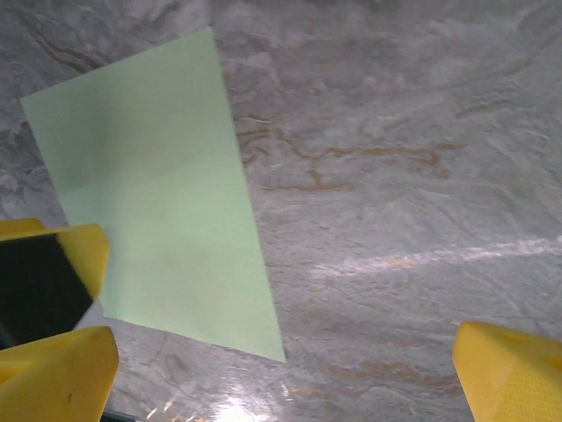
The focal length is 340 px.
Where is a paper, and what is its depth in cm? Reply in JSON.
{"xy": [135, 136], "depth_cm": 21.3}
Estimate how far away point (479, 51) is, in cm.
11.5
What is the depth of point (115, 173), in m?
0.236
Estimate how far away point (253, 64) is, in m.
0.157
